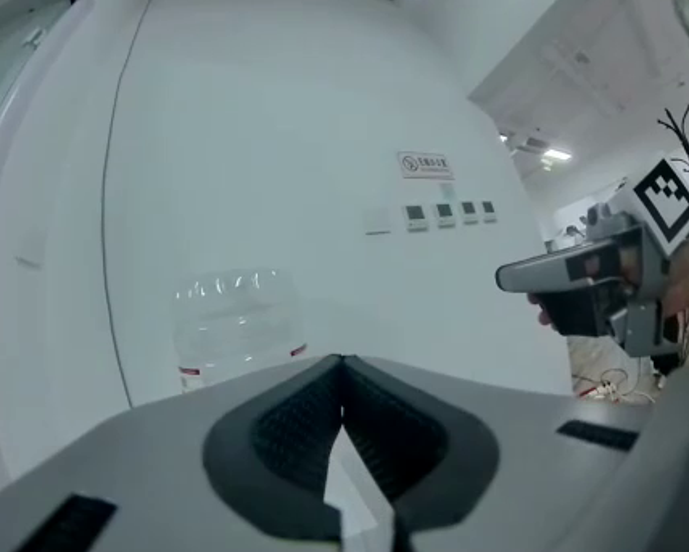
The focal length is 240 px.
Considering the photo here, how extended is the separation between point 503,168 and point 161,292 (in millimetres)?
1528

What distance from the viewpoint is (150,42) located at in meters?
0.561

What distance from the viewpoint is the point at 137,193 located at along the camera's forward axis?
0.531 metres

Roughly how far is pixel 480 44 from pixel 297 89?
116.6 centimetres

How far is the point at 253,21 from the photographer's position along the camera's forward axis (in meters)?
0.738

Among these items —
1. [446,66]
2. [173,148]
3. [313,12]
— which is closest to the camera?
[173,148]

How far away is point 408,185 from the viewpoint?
832 millimetres

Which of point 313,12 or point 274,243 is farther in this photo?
point 313,12

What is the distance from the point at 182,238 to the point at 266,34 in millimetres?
1019

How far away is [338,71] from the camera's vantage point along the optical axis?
83.1 cm

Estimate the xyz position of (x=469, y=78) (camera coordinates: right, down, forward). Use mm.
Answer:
(771, -1148, 1076)

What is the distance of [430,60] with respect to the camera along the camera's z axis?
1.080 metres

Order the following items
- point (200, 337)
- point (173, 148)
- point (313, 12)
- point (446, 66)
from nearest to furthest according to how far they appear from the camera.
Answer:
point (200, 337) < point (173, 148) < point (313, 12) < point (446, 66)

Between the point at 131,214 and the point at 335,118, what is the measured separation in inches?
29.73

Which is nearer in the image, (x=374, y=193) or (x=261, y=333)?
(x=261, y=333)

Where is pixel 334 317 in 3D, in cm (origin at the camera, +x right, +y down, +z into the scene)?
(-2.8, 11.7, 67.9)

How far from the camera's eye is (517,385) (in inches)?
34.71

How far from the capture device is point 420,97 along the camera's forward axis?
3.159ft

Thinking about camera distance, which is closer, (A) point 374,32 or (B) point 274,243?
(B) point 274,243

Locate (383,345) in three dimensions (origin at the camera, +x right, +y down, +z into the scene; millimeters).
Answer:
(116, 206, 715)

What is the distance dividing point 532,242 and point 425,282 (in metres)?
0.729

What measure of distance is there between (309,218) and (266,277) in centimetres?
33.5

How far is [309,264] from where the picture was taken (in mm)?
678
